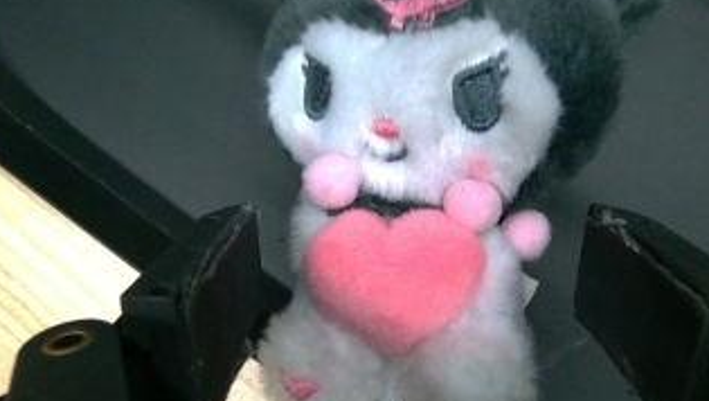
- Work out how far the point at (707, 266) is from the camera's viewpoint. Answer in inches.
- 2.7 in
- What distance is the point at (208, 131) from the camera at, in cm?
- 14.1 cm
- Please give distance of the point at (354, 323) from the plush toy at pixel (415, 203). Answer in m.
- 0.024 m
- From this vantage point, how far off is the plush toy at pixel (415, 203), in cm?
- 9.0 cm
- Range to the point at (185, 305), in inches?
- 2.7 in
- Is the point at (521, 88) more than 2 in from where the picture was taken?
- yes
